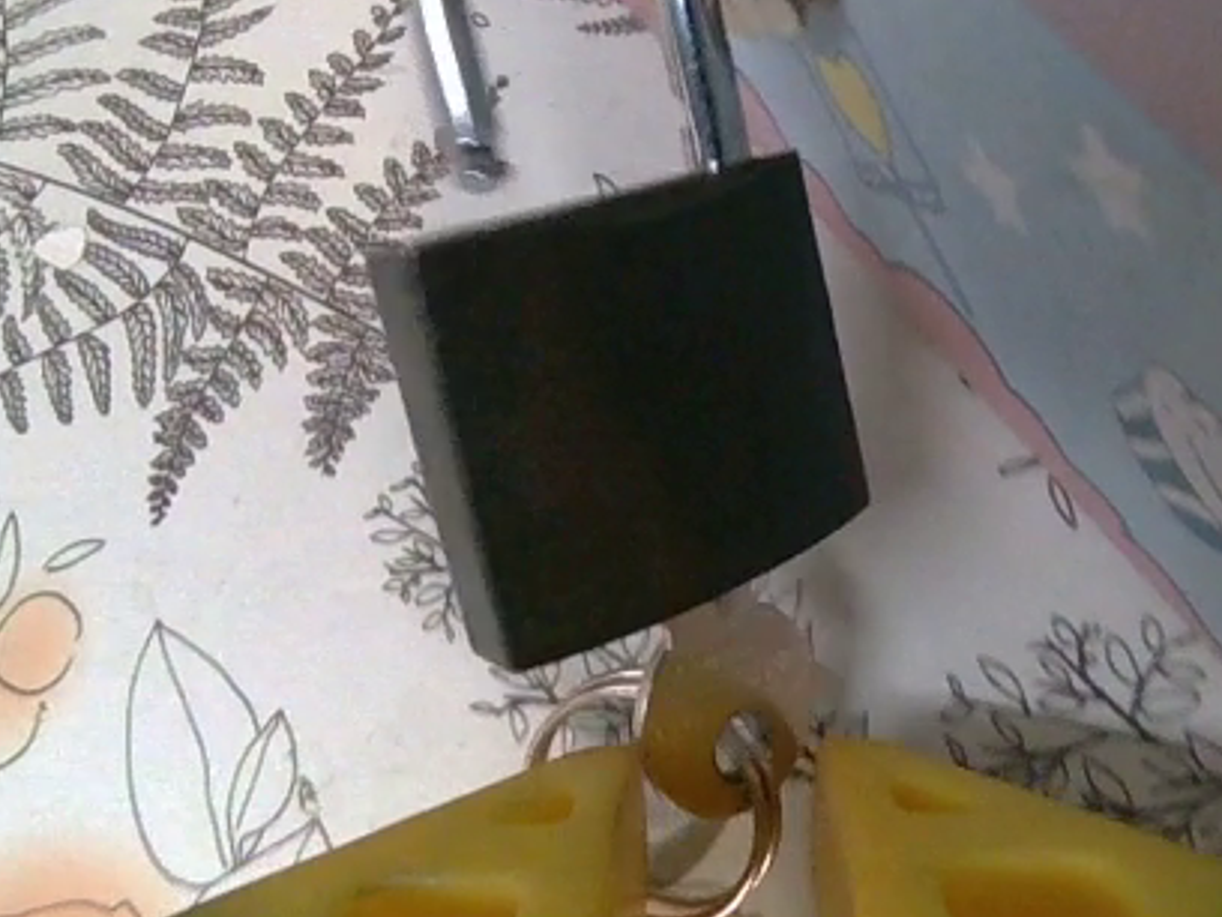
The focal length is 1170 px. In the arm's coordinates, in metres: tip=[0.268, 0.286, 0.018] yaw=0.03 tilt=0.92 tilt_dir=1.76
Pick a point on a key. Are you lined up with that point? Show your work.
Key: at (720, 717)
Where the gripper would land if lowered straight down: (737, 808)
Offset right in the picture ≈ 0.000 m
Offset up in the picture ≈ 0.007 m
Picture right, in the arm's axes = (cos(yaw), sin(yaw)) = (cos(0.03), sin(0.03)) = (1.000, 0.030)
Picture up, in the arm's axes = (-sin(yaw), cos(yaw)) = (-0.030, 1.000)
Move = offset right · picture right + offset up · picture up = 0.000 · (1.000, 0.030) + 0.007 · (-0.030, 1.000) = (0.000, 0.007) m
New position = tip + move = (0.268, 0.286) + (0.000, 0.007) = (0.268, 0.293) m
Distance to move = √(0.000² + 0.007²) = 0.007 m
Lined up (within 0.02 m)? 0.007 < 0.02, so yes
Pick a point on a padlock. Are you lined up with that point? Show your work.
Padlock: at (624, 409)
Where the gripper would land if lowered straight down: (737, 808)
Offset right in the picture ≈ 0.001 m
Offset up in the picture ≈ 0.021 m
Picture right, in the arm's axes = (cos(yaw), sin(yaw)) = (cos(0.03), sin(0.03)) = (1.000, 0.030)
Picture up, in the arm's axes = (-sin(yaw), cos(yaw)) = (-0.030, 1.000)
Move = offset right · picture right + offset up · picture up = 0.001 · (1.000, 0.030) + 0.021 · (-0.030, 1.000) = (0.000, 0.021) m
New position = tip + move = (0.268, 0.286) + (0.000, 0.021) = (0.268, 0.307) m
Distance to move = √(0.000² + 0.021²) = 0.021 m
Lined up (within 0.02 m)? 0.021 ≥ 0.02, so no
